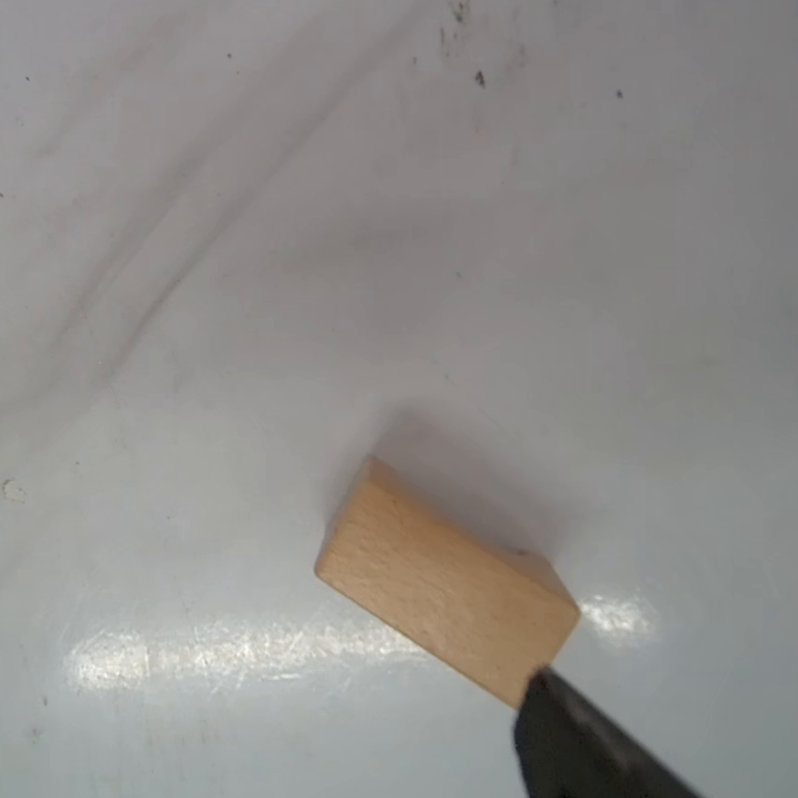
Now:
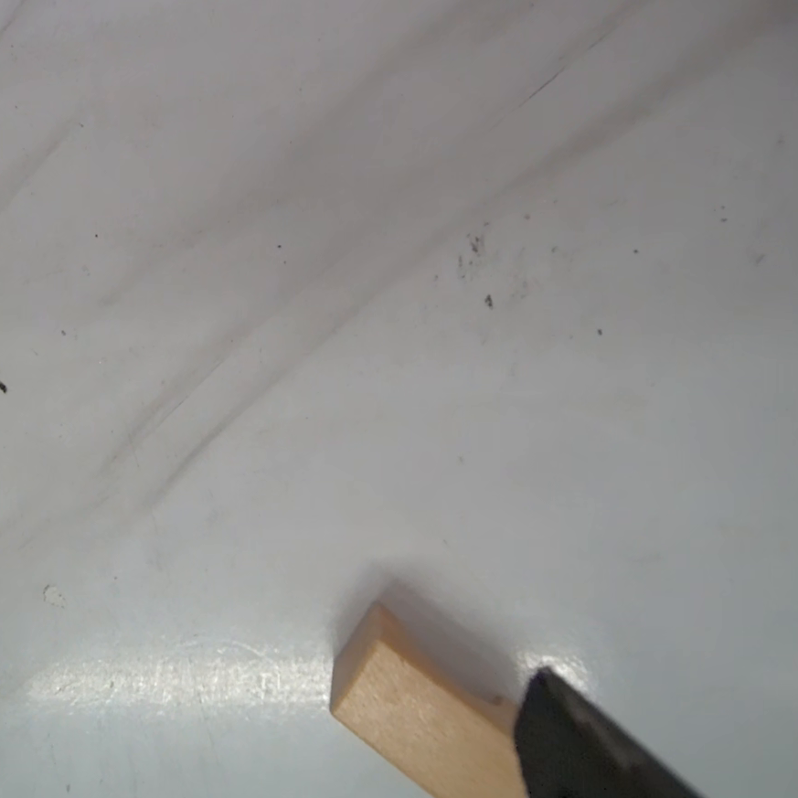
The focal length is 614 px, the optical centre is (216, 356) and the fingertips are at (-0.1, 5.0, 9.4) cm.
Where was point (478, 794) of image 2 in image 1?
[494, 650]
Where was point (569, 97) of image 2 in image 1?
out of view
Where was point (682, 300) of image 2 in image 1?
[721, 36]
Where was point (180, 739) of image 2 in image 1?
[161, 635]
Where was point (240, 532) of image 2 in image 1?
[210, 394]
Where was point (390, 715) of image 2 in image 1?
[388, 572]
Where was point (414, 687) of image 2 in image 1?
[416, 541]
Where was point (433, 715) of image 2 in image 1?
[438, 569]
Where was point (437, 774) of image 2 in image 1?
[444, 633]
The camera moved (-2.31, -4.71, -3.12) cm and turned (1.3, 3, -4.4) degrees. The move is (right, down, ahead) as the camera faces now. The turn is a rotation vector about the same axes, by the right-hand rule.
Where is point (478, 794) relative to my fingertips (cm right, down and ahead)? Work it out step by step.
In image 1: (494, 650)
Lens distortion: small, but non-square pixels can throw off triangulation
Estimated depth ≈ 18.7 cm
Right of the camera ≈ 8.0 cm
Down from the camera ≈ 12.5 cm
From the fingertips = (right, down, depth) - fingertips = (8.0, 12.5, 18.7) - (-0.1, 5.0, 9.4) = (8.1, 7.5, 9.3) cm
Between the fingers? no
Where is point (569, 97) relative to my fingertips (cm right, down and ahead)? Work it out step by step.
In image 1: out of view, so can't triangulate
Estimated depth ≈ 20.7 cm
Right of the camera ≈ 12.0 cm
Down from the camera ≈ -8.2 cm
From the fingertips = (right, down, depth) - fingertips = (12.0, -8.2, 20.7) - (-0.1, 5.0, 9.4) = (12.1, -13.2, 11.3) cm
Between the fingers? no
